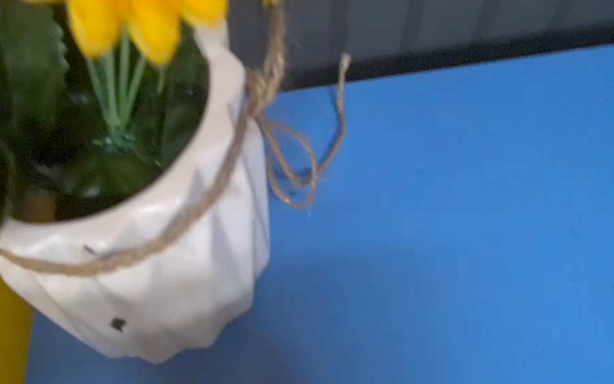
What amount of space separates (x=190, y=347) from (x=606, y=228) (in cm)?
14.7

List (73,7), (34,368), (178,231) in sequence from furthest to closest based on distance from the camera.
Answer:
(34,368)
(178,231)
(73,7)

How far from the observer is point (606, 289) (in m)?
0.167

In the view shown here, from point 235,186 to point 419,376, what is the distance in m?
0.086

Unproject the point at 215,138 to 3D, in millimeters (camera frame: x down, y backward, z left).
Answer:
(-11, -104, 21)

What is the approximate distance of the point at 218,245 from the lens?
0.116 m

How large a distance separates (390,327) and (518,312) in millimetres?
41

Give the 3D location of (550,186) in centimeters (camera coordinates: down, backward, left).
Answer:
(0.1, -18.6, -8.4)

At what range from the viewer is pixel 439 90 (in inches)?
8.26

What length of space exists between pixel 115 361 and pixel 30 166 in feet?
0.255

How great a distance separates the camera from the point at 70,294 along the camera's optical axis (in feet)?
0.336

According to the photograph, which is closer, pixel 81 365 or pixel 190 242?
pixel 190 242

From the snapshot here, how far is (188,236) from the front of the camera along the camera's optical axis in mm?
106

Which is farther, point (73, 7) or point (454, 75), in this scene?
point (454, 75)

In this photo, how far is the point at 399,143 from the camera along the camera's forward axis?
19.5cm

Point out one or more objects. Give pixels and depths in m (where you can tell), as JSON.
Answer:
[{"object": "loose twine bow", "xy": [301, 162]}, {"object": "single sunflower pot", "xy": [152, 289], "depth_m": 0.110}]

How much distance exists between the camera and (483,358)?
154 mm

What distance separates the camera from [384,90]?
211 millimetres
